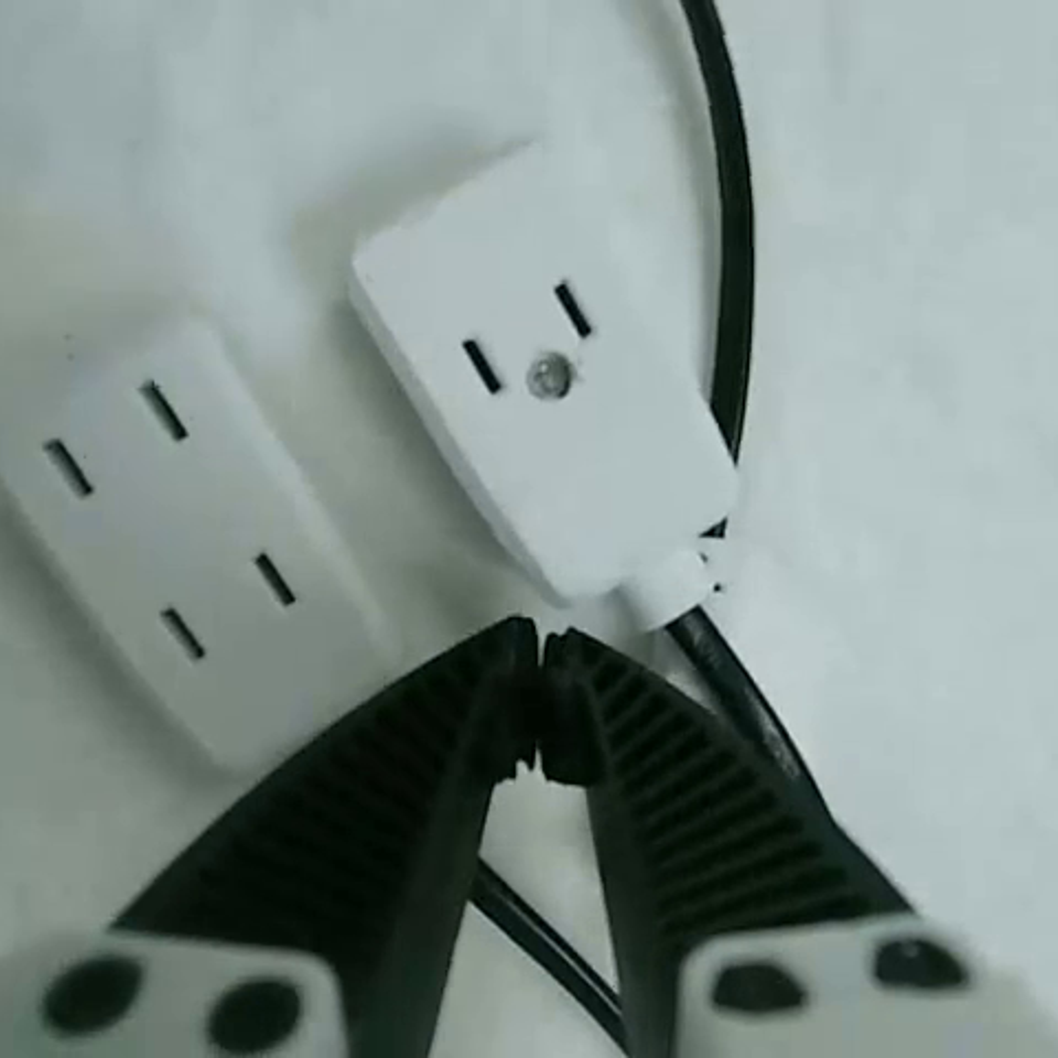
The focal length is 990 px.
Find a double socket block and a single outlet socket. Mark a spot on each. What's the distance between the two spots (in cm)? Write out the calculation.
Double socket block: at (184, 532), depth ≈ 13.0 cm
Single outlet socket: at (545, 430), depth ≈ 12.9 cm
Offset in the image plane ≈ 4.9 cm
Depth offset = 13.0 − 12.9 = 0.1 cm
Total distance = √(offset in the image plane² + depth offset²) = √(4.9² + 0.1²) = 4.9 cm
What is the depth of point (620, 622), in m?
0.147
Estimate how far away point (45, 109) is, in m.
0.135
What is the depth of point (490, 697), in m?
0.115
